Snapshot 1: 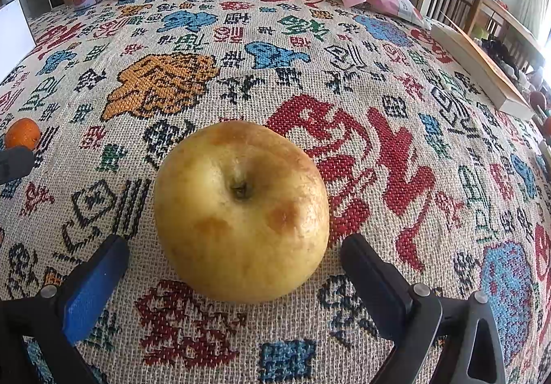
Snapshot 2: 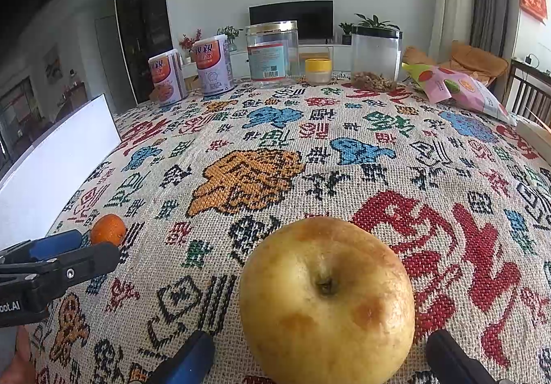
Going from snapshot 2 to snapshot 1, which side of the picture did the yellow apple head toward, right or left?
Left
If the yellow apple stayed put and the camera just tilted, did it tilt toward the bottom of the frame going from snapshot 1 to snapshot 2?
No
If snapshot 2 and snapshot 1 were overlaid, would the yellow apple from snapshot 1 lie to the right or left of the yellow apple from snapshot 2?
Left
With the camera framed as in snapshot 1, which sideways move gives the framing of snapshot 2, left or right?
Left
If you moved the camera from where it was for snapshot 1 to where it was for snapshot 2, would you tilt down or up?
Up
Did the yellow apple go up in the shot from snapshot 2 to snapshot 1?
Yes
